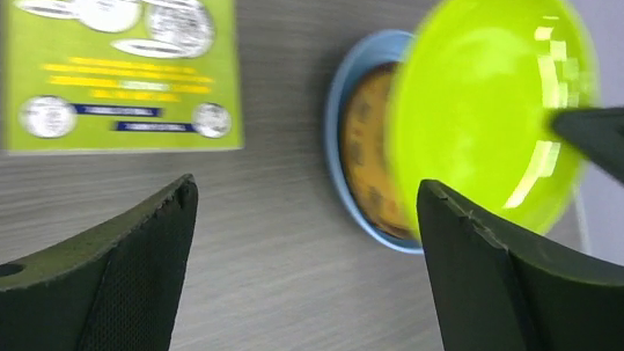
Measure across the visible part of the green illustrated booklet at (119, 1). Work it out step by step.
Real size ≈ 13.2 cm
Opposite edges: (4, 3), (233, 1)
Apparent size = √((233 − 4)² + (3 − 1)²) = 229 px
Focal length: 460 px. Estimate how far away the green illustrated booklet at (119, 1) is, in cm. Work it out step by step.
Distance from the camera = focal length × real size ÷ apparent size = 460 × 13.2 ÷ 229 = 26.5 cm
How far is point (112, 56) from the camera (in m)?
0.259
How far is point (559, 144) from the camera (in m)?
0.268
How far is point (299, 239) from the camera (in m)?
0.347
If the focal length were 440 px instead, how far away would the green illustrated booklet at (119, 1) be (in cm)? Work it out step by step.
Distance from the camera = focal length × real size ÷ apparent size = 440 × 13.2 ÷ 229 = 25.4 cm
